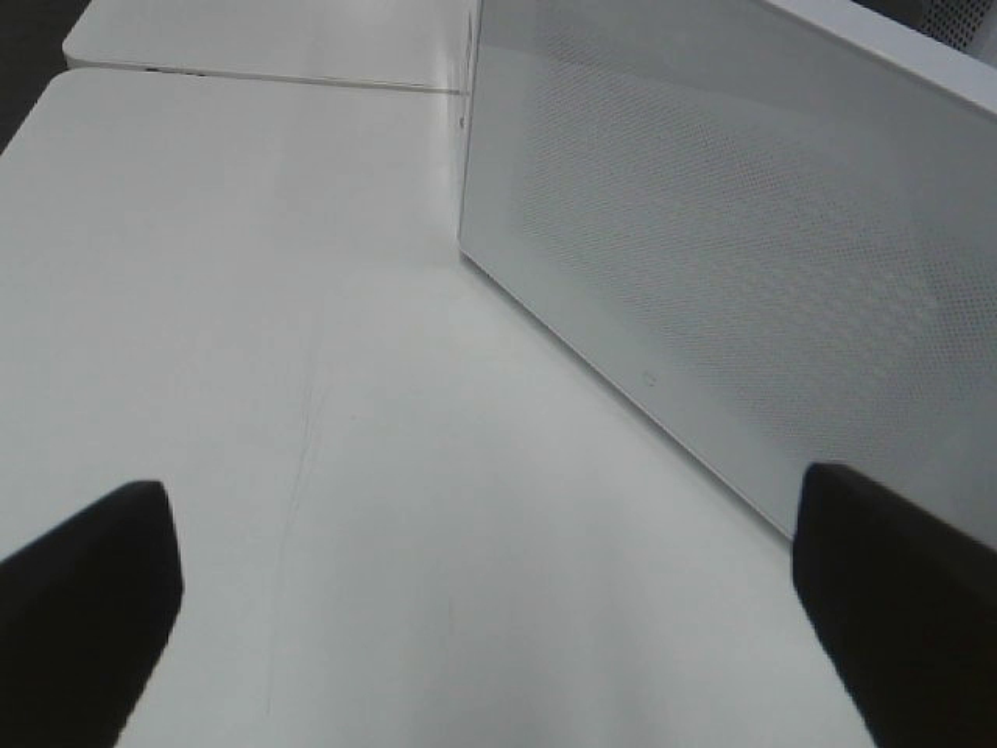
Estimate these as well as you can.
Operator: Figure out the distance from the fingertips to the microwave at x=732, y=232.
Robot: 267 mm.
